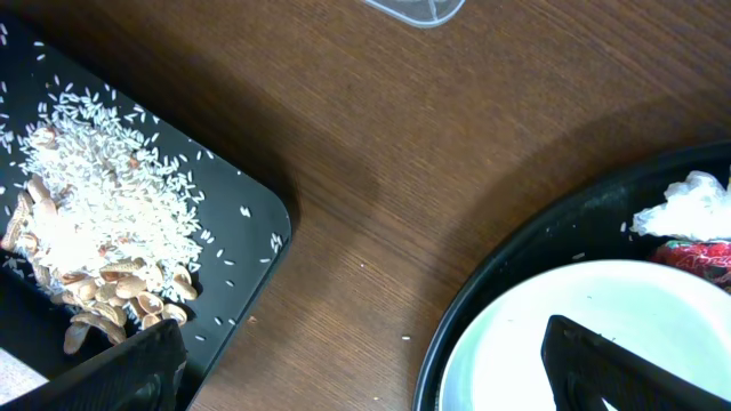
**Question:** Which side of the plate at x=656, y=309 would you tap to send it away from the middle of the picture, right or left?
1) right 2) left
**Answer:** 2

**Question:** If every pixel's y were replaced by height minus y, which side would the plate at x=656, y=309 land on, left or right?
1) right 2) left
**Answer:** 1

